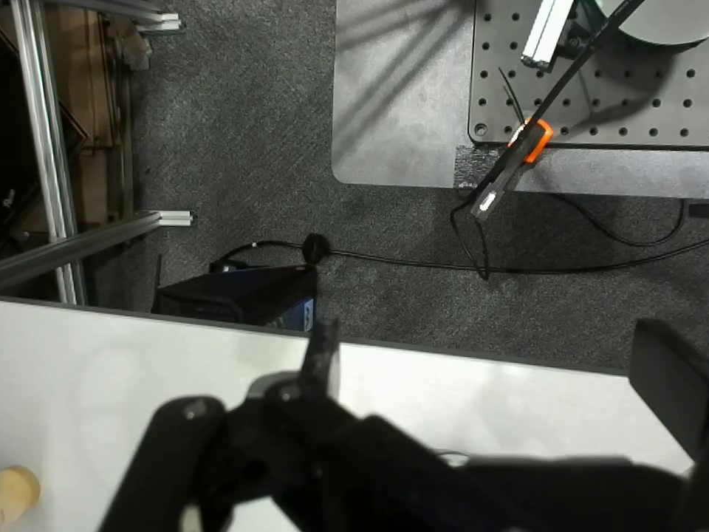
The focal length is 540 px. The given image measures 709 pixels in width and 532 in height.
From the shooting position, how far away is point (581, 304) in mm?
1319

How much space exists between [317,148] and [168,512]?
1.39 metres

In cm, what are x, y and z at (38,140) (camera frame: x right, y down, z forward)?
(-70.3, -28.1, 124.4)

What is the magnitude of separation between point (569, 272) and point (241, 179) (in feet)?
2.93

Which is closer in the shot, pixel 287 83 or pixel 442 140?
pixel 442 140

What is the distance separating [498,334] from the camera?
1.39 m

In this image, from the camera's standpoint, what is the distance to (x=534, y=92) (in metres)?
0.50

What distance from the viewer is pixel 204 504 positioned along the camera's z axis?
9.2 centimetres

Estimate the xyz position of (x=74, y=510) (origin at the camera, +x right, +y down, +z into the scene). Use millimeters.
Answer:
(-396, 347, 785)

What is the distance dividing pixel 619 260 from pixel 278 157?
0.90 meters

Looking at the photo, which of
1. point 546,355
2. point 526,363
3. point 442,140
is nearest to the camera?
point 442,140

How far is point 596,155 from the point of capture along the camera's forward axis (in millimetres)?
499

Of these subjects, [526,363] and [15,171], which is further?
[15,171]

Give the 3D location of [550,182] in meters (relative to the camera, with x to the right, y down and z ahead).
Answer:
(0.189, -0.081, 0.515)

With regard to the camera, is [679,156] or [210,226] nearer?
[679,156]

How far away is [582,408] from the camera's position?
589 mm

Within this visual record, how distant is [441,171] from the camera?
0.54 m

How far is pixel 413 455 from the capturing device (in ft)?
0.29

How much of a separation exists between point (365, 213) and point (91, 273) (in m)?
0.86

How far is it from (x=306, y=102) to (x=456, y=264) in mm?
576

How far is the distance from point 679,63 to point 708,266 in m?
0.94

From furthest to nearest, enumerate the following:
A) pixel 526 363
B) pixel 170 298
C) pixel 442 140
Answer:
1. pixel 170 298
2. pixel 526 363
3. pixel 442 140

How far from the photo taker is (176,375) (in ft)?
2.35
